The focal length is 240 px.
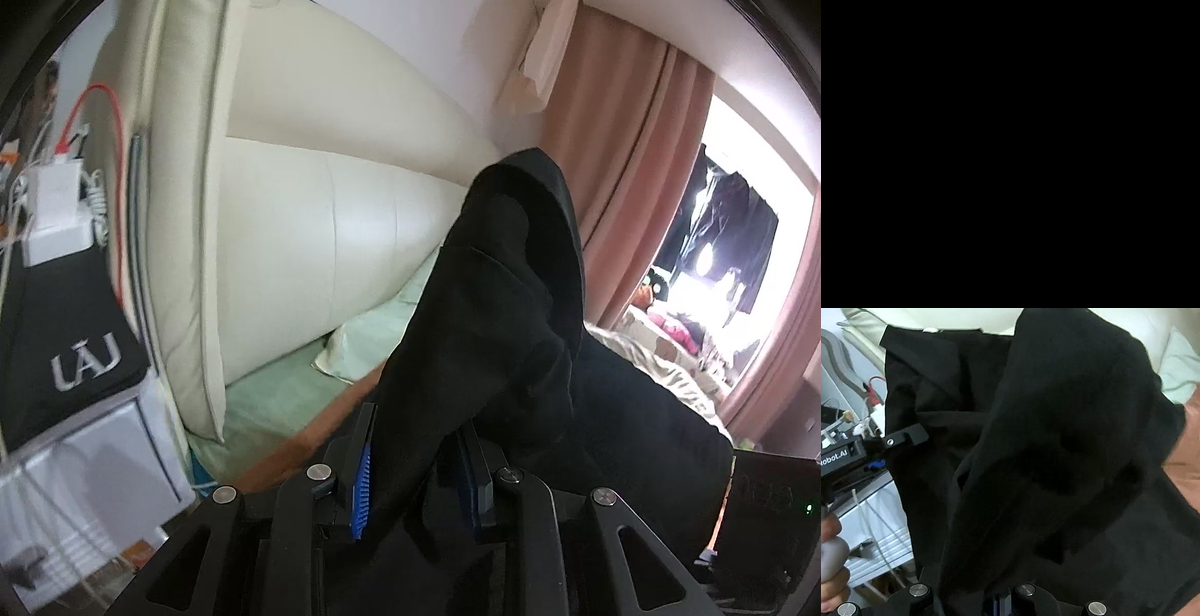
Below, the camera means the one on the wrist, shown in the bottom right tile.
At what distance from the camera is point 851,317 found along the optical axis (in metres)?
0.330

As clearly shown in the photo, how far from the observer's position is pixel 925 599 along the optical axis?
0.067m

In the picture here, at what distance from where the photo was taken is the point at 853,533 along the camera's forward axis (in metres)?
0.313

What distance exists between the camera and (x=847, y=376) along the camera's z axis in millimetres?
490

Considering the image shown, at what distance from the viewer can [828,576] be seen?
0.110 metres

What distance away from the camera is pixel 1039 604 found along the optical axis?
67 mm

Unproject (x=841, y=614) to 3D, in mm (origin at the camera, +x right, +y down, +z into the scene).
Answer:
(-51, 48, 48)

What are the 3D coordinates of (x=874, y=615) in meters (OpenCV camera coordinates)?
(-0.043, 0.050, 0.055)

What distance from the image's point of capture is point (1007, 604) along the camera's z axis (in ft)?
0.241

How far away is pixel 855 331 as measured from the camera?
13.60 inches

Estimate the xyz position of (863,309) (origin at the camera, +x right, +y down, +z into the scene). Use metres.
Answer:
(-0.261, -0.310, 0.320)

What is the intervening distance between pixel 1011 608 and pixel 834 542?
0.437 ft

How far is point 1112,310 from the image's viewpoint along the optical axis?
564 mm

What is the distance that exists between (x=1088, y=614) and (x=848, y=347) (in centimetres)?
71.0

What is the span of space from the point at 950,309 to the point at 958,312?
2.1 cm
